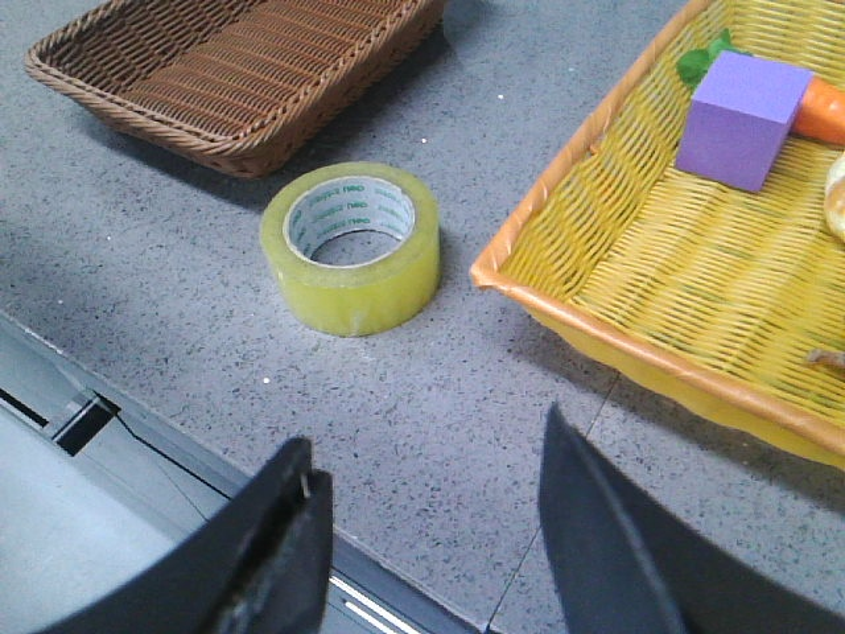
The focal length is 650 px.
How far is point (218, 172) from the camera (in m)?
0.51
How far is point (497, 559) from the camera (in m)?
0.32
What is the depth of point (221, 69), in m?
0.58
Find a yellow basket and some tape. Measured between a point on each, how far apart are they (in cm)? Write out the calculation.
Yellow basket: pixel (703, 287), depth ≈ 39.8 cm
Tape: pixel (367, 297), depth ≈ 37.7 cm
Difference in the image plane ≈ 20.3 cm
Depth difference = 39.8 - 37.7 = 2.1 cm
Straight-line distance = √(difference in the image plane² + depth difference²) = √(20.3² + 2.1²) = 20.4 cm
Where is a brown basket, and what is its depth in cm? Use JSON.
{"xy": [225, 82], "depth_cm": 56.3}
